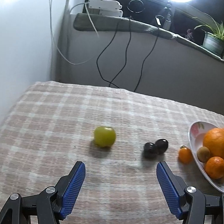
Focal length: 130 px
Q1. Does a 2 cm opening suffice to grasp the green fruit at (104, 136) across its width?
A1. no

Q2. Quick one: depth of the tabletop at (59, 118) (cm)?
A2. Approximately 21.8 cm.

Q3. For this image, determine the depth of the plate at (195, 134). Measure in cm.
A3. Depth: 23.5 cm.

